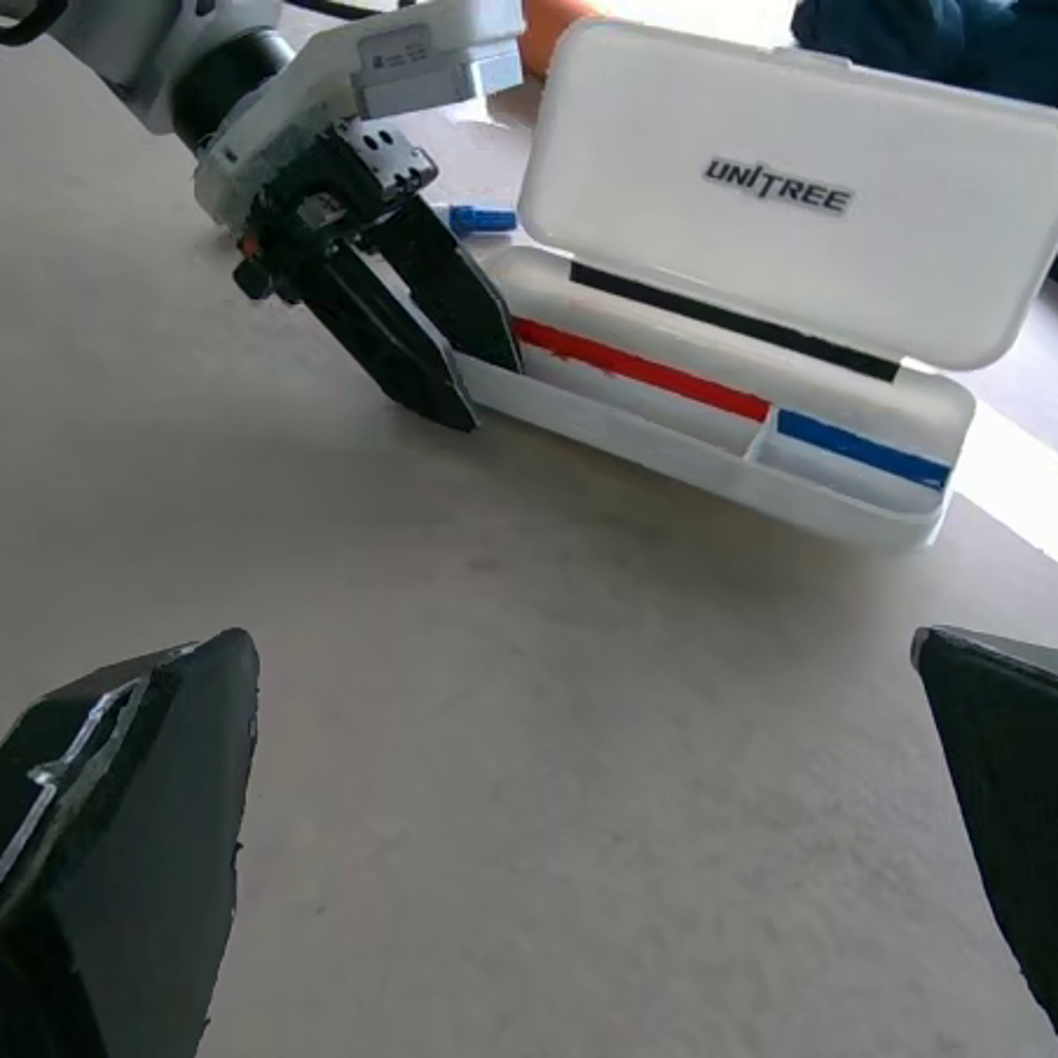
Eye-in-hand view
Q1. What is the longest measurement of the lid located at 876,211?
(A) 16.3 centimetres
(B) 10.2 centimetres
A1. A

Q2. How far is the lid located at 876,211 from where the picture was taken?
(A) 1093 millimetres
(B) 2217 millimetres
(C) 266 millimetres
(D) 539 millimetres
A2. C

